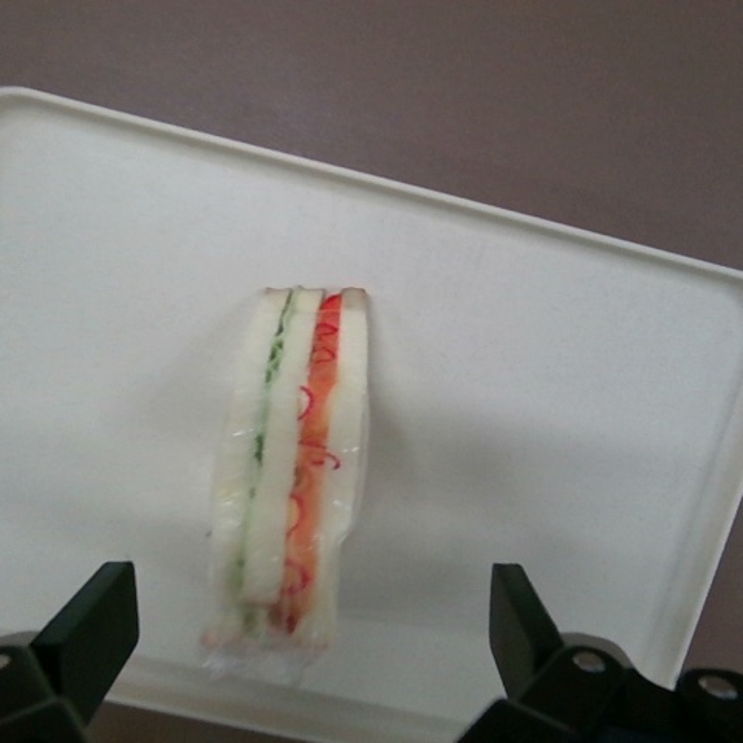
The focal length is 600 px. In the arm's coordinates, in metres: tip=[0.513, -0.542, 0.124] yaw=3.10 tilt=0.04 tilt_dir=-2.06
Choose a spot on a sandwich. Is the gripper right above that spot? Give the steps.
Sandwich: pixel (294, 462)
Going straight down, the gripper lands at: (323, 528)
Offset right in the picture ≈ -0.009 m
Offset up in the picture ≈ 0.021 m
Picture right, in the arm's axes = (cos(yaw), sin(yaw)) = (cos(3.10), sin(3.10)) = (-0.999, 0.042)
Picture up, in the arm's axes = (-sin(yaw), cos(yaw)) = (-0.042, -0.999)
Move = offset right · picture right + offset up · picture up = -0.009 · (-0.999, 0.042) + 0.021 · (-0.042, -0.999) = (0.008, -0.021) m
Goal = tip + move = (0.513, -0.542) + (0.008, -0.021) = (0.521, -0.563) m
Distance to move = √(0.008² + (-0.021)²) = 0.022 m
Lined up (within 0.02 m)? 0.022 ≥ 0.02, so no
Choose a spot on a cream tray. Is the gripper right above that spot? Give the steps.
Cream tray: pixel (81, 280)
Going straight down, the gripper lands at: (323, 528)
Offset right in the picture ≈ -0.110 m
Offset up in the picture ≈ 0.083 m
Picture right, in the arm's axes = (cos(yaw), sin(yaw)) = (cos(3.10), sin(3.10)) = (-0.999, 0.042)
Picture up, in the arm's axes = (-sin(yaw), cos(yaw)) = (-0.042, -0.999)
Move = offset right · picture right + offset up · picture up = -0.110 · (-0.999, 0.042) + 0.083 · (-0.042, -0.999) = (0.106, -0.088) m
Goal = tip + move = (0.513, -0.542) + (0.106, -0.088) = (0.619, -0.630) m
Distance to move = √(0.106² + (-0.088)²) = 0.138 m
Lined up (within 0.02 m)? 0.138 ≥ 0.02, so no
